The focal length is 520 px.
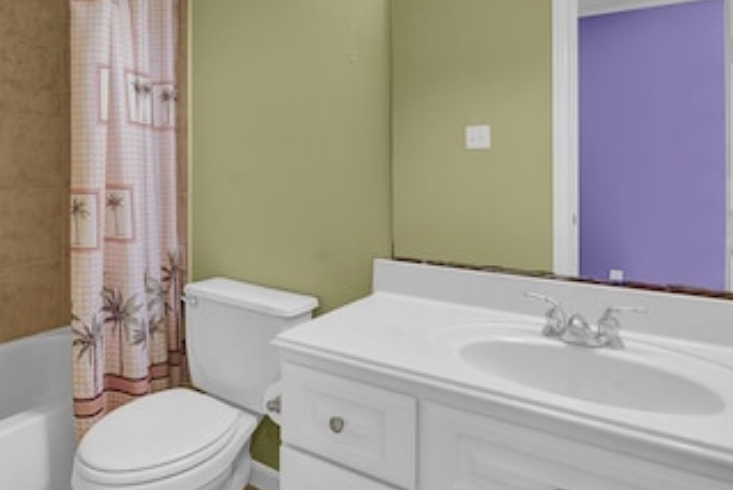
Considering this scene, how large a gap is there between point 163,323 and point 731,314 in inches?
65.4

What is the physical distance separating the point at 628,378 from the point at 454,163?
62 cm

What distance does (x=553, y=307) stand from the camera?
1284mm

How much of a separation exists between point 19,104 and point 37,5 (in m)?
0.44

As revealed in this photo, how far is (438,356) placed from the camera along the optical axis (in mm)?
1138

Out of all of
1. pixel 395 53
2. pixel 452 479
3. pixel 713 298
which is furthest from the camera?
pixel 395 53

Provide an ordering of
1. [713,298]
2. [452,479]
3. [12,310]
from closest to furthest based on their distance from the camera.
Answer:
[452,479] < [713,298] < [12,310]

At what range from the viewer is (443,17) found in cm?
144

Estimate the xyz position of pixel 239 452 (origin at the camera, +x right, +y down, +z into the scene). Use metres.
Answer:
(-0.40, 0.59, 1.60)

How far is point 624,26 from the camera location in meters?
1.28

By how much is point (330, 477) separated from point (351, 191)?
825 millimetres

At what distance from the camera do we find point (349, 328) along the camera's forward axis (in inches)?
50.0

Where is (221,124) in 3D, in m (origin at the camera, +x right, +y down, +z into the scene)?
(-0.57, -0.47, 1.89)

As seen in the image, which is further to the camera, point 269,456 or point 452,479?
point 269,456

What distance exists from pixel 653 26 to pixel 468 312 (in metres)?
0.80

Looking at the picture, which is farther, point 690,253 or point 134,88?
point 134,88

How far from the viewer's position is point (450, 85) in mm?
1453

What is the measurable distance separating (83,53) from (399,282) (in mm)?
1228

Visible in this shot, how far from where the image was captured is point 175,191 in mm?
1932

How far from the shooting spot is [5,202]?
6.18 ft

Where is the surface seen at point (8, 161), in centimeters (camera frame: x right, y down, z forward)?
(-147, -34, 187)

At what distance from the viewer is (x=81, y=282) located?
1.60 metres

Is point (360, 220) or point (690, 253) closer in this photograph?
point (690, 253)
